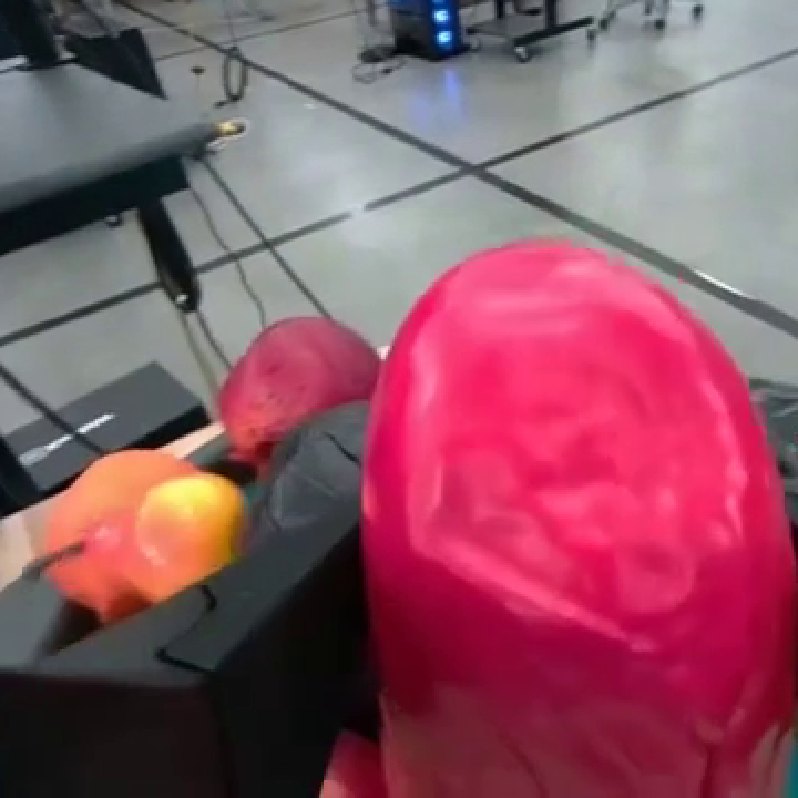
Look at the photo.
The distance separating the orange fruit at (x=145, y=533) from the fingertips is 10 cm.
The planar move that aligns the end effector with the large red fruit at (x=566, y=510) is 0 cm left and 2 cm up.
